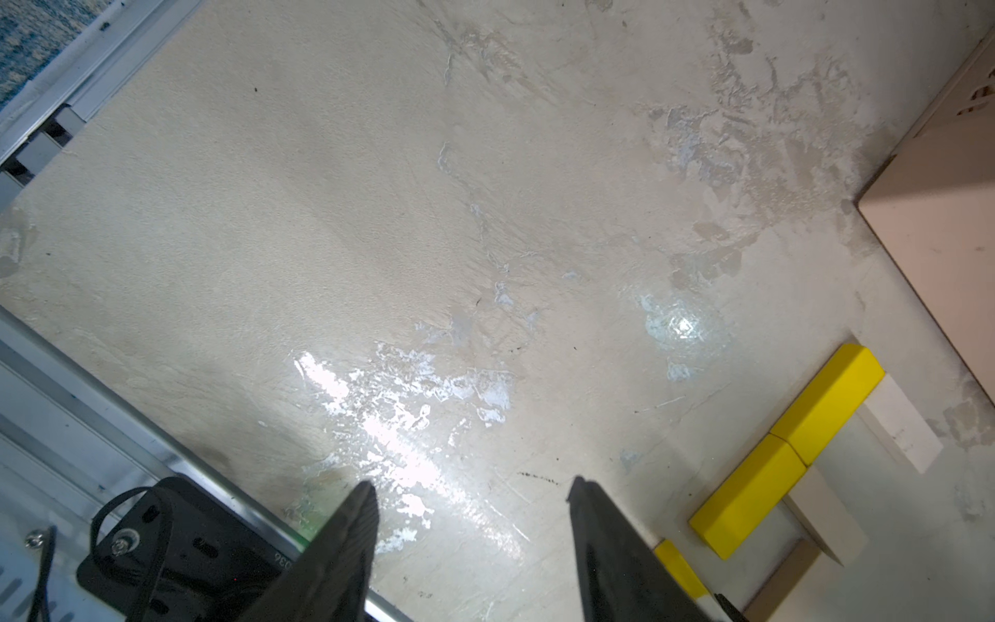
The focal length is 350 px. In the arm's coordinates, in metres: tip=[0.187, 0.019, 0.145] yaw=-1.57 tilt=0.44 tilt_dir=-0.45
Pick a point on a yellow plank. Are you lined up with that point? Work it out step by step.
Yellow plank: pixel (851, 374)
Where the gripper would land: (445, 372)
Offset right in the picture ≈ 0.301 m
Offset up in the picture ≈ -0.013 m
Picture right, in the arm's axes = (cos(yaw), sin(yaw)) = (cos(-1.57), sin(-1.57)) = (0.001, -1.000)
Picture up, in the arm's axes = (-sin(yaw), cos(yaw)) = (1.000, 0.001)
Move = offset right × picture right + offset up × picture up = 0.301 × (0.001, -1.000) + (-0.013) × (1.000, 0.001) = (-0.013, -0.301) m
Goal = tip + move = (0.187, 0.019) + (-0.013, -0.301) = (0.174, -0.282) m
Distance to move = √((-0.013)² + (-0.301)²) = 0.301 m
Lined up (within 0.02 m)? 0.301 ≥ 0.02, so no
